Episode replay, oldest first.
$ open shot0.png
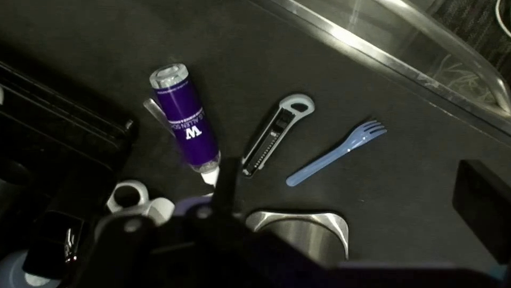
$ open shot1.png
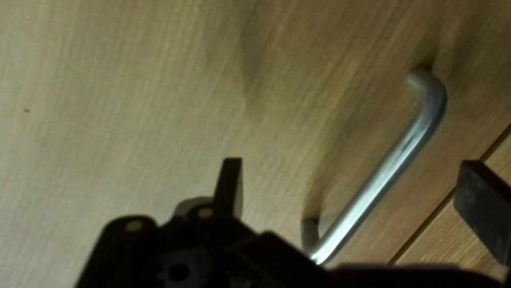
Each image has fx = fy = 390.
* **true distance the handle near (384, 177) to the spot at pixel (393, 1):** 74 millimeters
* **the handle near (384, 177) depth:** 167 millimeters
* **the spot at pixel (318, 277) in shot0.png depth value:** 83 millimeters
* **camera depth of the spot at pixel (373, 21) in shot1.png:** 159 millimeters
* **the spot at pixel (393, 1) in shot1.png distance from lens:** 155 millimeters
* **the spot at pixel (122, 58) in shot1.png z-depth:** 173 millimeters
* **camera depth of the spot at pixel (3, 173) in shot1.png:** 203 millimeters
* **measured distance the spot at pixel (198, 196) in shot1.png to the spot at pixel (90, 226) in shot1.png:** 65 millimeters
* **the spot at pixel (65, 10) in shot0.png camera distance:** 540 millimeters
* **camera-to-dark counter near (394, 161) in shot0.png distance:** 604 millimeters
